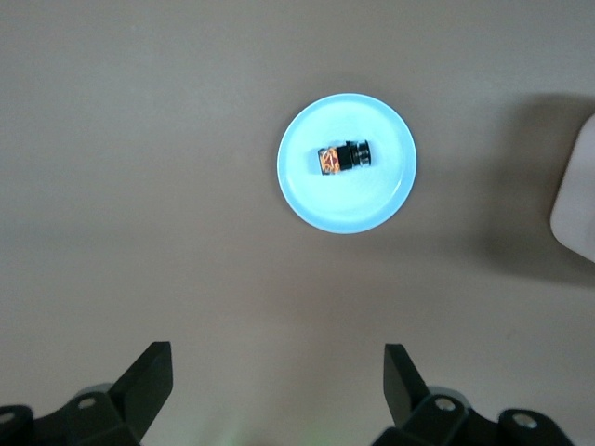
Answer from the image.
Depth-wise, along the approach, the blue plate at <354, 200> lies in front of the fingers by 35.1 centimetres.
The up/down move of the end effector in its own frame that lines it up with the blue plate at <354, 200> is 6.9 centimetres up.
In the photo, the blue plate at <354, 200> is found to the right of the gripper.
